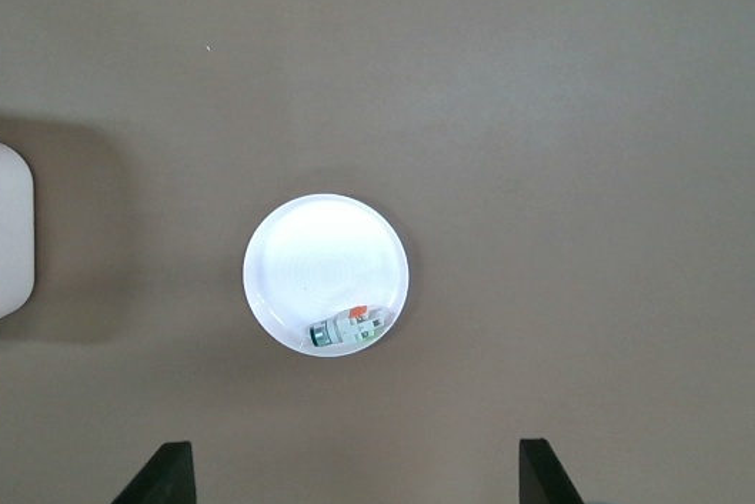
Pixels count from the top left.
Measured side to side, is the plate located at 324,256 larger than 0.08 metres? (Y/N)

Y.

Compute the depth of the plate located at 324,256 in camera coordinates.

About 623 millimetres.

